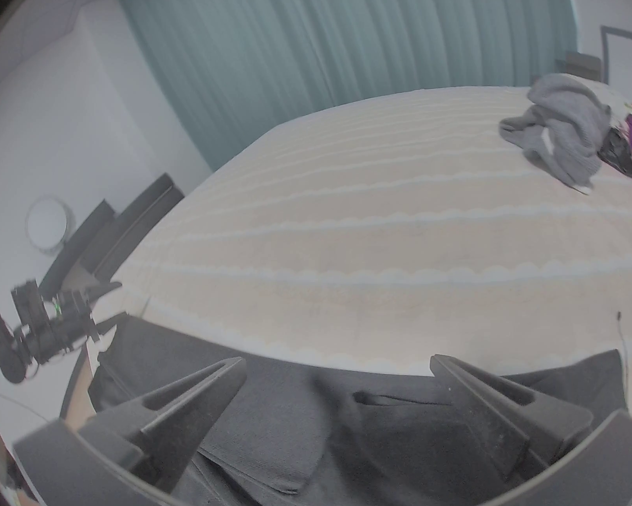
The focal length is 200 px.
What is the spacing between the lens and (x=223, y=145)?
1.864 m

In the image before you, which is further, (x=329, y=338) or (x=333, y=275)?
(x=333, y=275)

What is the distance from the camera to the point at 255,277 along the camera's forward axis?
0.758ft

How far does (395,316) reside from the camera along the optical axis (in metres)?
0.138

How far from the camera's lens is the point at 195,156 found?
6.507ft

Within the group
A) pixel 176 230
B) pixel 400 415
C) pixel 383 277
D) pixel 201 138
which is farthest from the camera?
pixel 201 138

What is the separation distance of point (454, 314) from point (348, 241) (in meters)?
0.124

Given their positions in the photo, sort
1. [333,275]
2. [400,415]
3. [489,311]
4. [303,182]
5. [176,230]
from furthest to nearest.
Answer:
[176,230] → [303,182] → [333,275] → [489,311] → [400,415]

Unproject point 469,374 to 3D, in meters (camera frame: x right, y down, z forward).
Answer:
(0.060, 0.048, 0.059)

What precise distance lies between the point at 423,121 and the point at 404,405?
534 mm

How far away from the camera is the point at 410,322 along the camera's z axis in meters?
0.130

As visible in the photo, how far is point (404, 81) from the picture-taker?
962mm

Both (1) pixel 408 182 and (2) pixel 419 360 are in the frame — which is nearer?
(2) pixel 419 360

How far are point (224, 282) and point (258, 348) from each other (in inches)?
4.58

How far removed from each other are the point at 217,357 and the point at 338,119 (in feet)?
2.656

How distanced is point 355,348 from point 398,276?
0.068 metres

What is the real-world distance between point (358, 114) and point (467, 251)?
0.692m

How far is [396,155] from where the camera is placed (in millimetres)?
304

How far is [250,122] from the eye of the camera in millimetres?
1584

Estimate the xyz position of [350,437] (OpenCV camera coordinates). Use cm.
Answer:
(1.7, 10.3, 8.7)

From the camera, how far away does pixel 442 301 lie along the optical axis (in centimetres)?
13.0

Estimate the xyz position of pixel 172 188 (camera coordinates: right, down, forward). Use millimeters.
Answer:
(-1513, -677, 1852)

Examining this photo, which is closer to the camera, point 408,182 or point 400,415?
point 400,415
